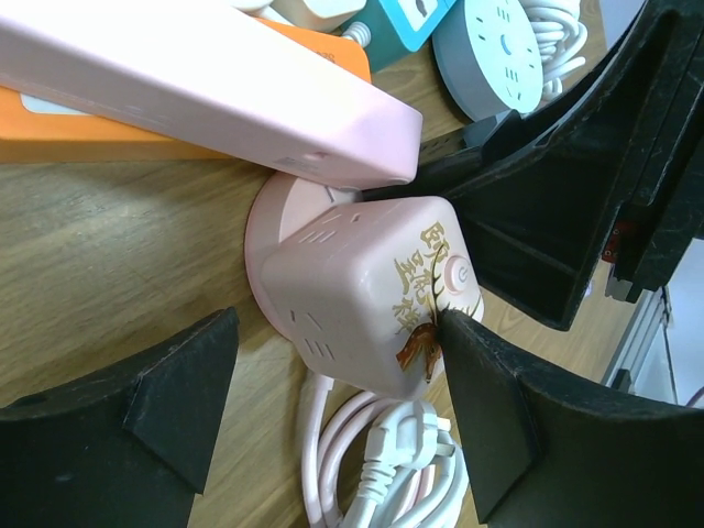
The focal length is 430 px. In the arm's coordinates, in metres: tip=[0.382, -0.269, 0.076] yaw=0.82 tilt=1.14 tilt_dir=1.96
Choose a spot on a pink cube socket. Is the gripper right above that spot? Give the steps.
Pink cube socket: pixel (352, 281)
Going straight down, the gripper lands at: (338, 317)
Offset right in the image: about -0.010 m, after correcting for the viewing angle (in raw pixels, the point is right of the landing spot)
Offset up in the image: about 0.011 m
Image right, in the arm's axes = (cos(yaw), sin(yaw)) = (cos(0.82), sin(0.82)) = (0.682, 0.731)
Image up, in the arm's axes = (-sin(yaw), cos(yaw)) = (-0.731, 0.682)
Move = offset right * image right + offset up * image up = -0.010 * (0.682, 0.731) + 0.011 * (-0.731, 0.682) = (-0.015, 0.000) m
Target = tip + move = (0.382, -0.269) + (-0.015, 0.000) = (0.367, -0.269) m
Length of the move = sqrt((-0.015)^2 + 0.000^2) = 0.015 m
Lined up (within 0.02 m)? 0.015 < 0.02, so yes
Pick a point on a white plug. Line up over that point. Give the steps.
White plug: pixel (416, 440)
Going straight down, the gripper lands at: (338, 317)
Offset right in the image: about 0.050 m
Offset up in the image: about -0.054 m
Image right, in the arm's axes = (cos(yaw), sin(yaw)) = (cos(0.82), sin(0.82)) = (0.682, 0.731)
Image up, in the arm's axes = (-sin(yaw), cos(yaw)) = (-0.731, 0.682)
Move = offset right * image right + offset up * image up = 0.050 * (0.682, 0.731) + (-0.054) * (-0.731, 0.682) = (0.074, 0.000) m
Target = tip + move = (0.382, -0.269) + (0.074, 0.000) = (0.456, -0.269) m
Length of the move = sqrt(0.074^2 + 0.000^2) = 0.074 m
Already lined up (within 0.02 m)? 0.074 >= 0.02, so no
